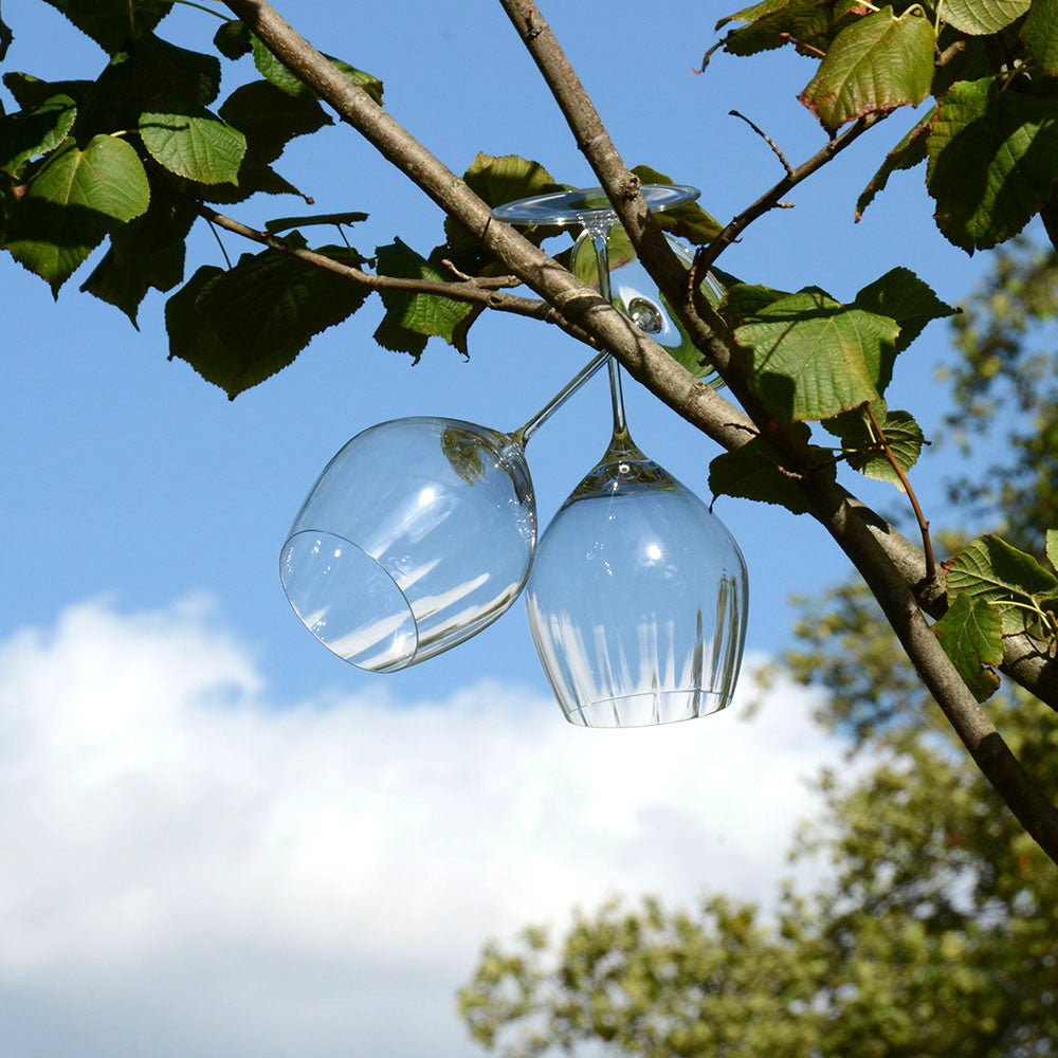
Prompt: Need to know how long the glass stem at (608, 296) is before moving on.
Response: 88mm

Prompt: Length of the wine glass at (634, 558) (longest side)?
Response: 207mm

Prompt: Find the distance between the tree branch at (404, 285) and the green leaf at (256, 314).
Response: 107mm

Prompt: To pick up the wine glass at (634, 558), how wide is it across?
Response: 79mm

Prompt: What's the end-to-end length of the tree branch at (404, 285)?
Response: 167mm

